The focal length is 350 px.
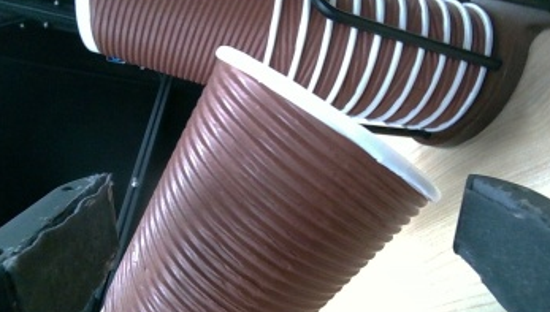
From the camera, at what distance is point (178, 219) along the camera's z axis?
0.10 meters

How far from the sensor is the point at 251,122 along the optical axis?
8.9cm

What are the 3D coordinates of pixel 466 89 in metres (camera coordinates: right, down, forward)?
(0.115, -0.040, 0.214)

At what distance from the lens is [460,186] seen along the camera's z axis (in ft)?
0.77

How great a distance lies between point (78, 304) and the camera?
6.8 cm

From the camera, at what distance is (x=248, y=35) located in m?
0.19

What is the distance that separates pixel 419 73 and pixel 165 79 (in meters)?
1.26

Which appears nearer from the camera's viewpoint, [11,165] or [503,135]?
[503,135]

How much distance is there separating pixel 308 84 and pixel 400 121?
0.239 feet

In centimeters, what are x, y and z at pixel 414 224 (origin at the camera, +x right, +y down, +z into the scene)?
(11.0, 5.4, 27.6)

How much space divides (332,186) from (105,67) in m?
1.44

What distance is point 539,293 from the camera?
6.9 centimetres

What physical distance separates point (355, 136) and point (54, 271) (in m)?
0.07

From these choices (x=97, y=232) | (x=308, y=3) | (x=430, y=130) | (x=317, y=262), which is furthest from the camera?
(x=430, y=130)

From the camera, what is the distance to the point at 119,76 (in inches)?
51.28

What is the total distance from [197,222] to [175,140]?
3.879 ft

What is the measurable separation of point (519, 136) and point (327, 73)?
4.41 inches

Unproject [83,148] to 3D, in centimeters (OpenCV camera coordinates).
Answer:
(-64.9, -2.7, 112.8)

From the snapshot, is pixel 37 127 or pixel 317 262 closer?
pixel 317 262

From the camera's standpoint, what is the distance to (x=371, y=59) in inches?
7.87

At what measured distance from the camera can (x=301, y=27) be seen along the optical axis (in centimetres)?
19.0

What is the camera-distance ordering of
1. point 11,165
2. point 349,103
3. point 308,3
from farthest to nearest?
1. point 11,165
2. point 349,103
3. point 308,3

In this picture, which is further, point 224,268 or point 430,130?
point 430,130
